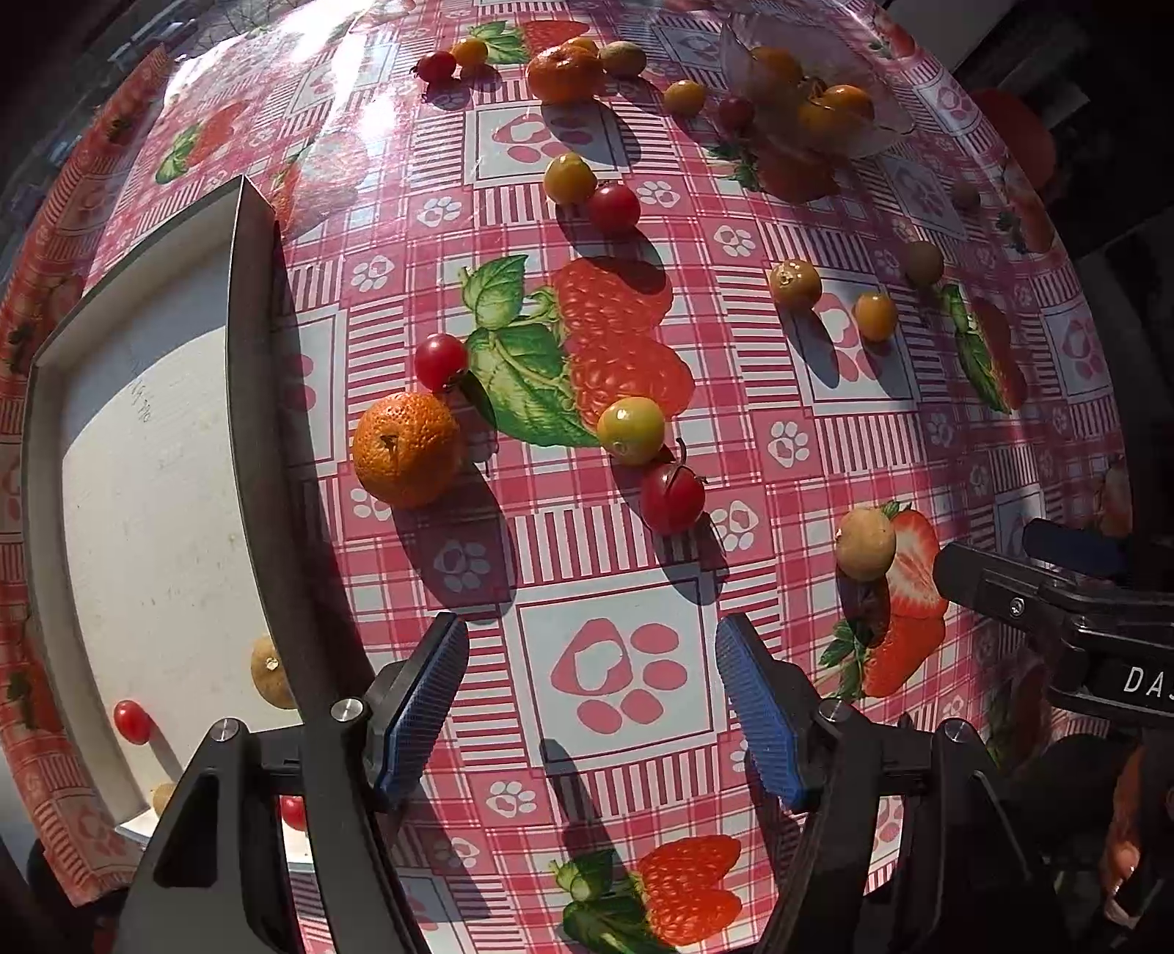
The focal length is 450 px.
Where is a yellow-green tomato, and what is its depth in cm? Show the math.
Pixel: (630, 428)
Edges: (627, 467), (635, 396)
Size in the image = sqrt((635 - 627)^2 + (467 - 396)^2) = 71 px
Physical size: about 2.3 cm
Depth = focal length * physical size / size in the image = 450 * 2.3 / 71 = 14.6 cm
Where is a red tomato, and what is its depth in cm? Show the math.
Pixel: (672, 497)
Edges: (654, 465), (686, 529)
Size in the image = sqrt((686 - 654)^2 + (529 - 465)^2) = 72 px
Physical size: about 2.3 cm
Depth = focal length * physical size / size in the image = 450 * 2.3 / 72 = 14.4 cm
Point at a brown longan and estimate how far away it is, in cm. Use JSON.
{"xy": [268, 672], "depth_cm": 11.5}
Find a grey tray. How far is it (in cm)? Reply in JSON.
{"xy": [257, 410], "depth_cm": 12.9}
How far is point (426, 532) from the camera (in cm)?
15.0
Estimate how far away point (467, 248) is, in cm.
15.8
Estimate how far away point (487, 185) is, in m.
0.161
